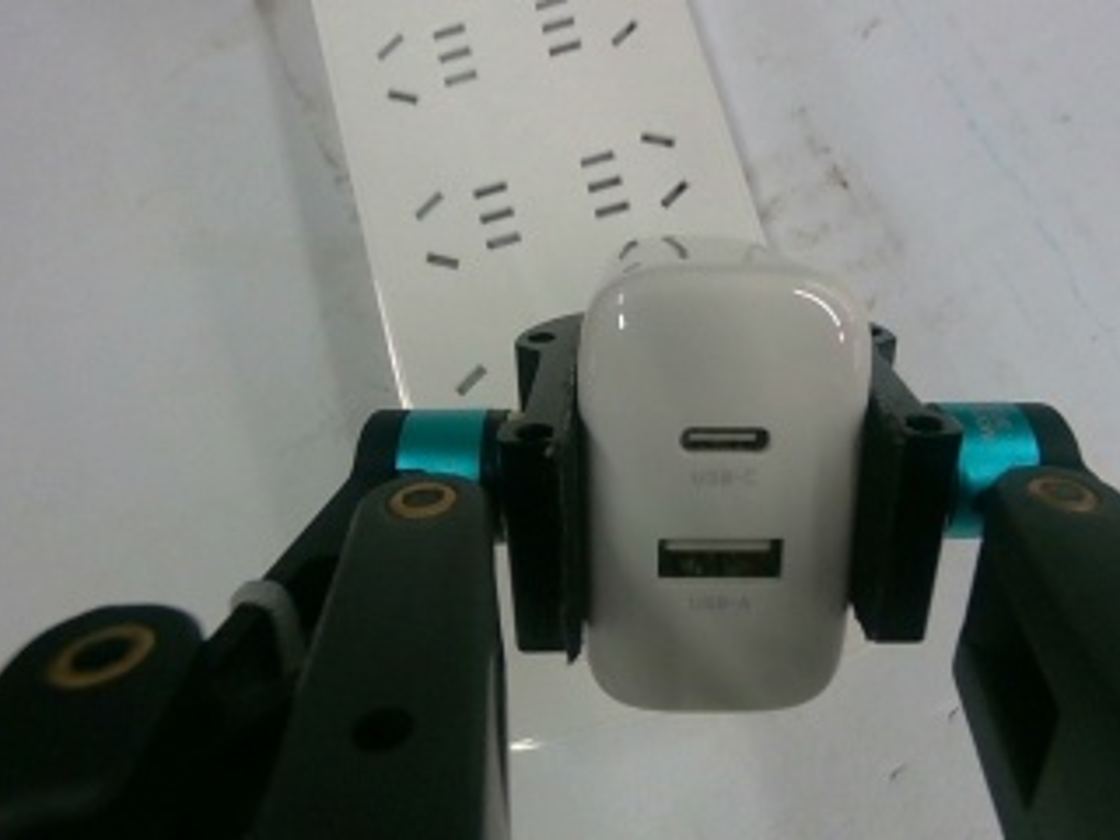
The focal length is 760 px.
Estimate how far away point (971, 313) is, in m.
0.191
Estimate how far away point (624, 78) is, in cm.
17.4
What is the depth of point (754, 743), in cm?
17.7
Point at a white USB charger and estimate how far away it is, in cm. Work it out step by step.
Location: (719, 474)
Edges: (589, 475), (855, 475)
Span in pixels = 855 - 589 = 266 px
Physical span ≈ 3.2 cm
Depth = focal length × physical span / span in pixels = 760 × 3.2 / 266 = 9.1 cm
